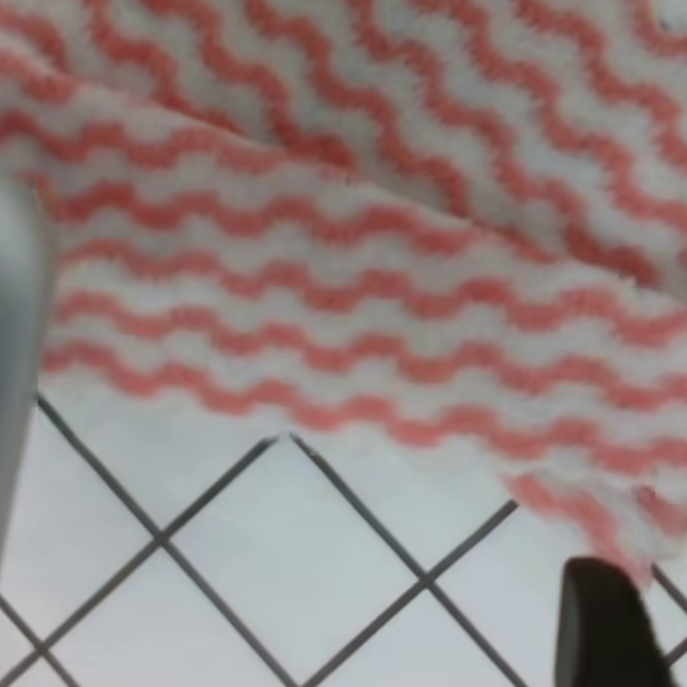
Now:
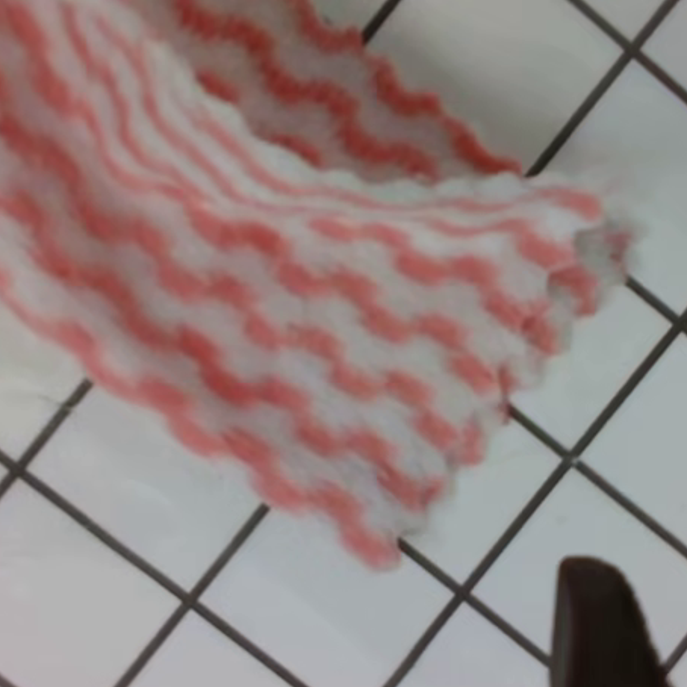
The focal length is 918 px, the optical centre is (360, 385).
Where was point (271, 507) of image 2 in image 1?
[520, 506]
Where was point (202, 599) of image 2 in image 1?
[438, 581]
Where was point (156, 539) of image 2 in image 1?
[405, 515]
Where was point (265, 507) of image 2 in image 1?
[513, 505]
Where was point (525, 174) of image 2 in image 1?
out of view
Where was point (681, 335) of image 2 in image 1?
out of view
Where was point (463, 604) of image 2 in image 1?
out of view
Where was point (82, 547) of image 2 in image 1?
[334, 509]
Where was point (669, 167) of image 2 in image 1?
out of view
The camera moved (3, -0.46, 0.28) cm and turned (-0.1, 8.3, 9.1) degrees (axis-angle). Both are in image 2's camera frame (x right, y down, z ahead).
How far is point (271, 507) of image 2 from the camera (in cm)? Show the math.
Match in image 1: (520, 506)
Lens distortion: small
Corrected for the turn = (520, 506) rotated by (0.1, -8.3, -9.1) degrees = (403, 487)
Shift in x = 403 − 271 = 132 px
Pixels from centre = 403 − 360 = 43 px
Depth = (focal length × move right − pixels from centre × move ahead) ÷ shift = (918 × 3 − 43 × 0.28) ÷ 132 = (2754 − 12.04) ÷ 132 = 2741.96 ÷ 132 = 20.8 cm
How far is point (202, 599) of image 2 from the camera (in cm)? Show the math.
Match in image 1: (438, 581)
Lens distortion: small
Corrected for the turn = (438, 581) rotated by (0.1, -8.3, -9.1) degrees = (335, 574)
Shift in x = 335 − 202 = 133 px
Pixels from centre = 335 − 360 = -25 px
Depth = (focal length × move right − pixels from centre × move ahead) ÷ shift = (918 × 3 − (-25) × 0.28) ÷ 133 = (2754 − (-7)) ÷ 133 = 2761 ÷ 133 = 20.8 cm
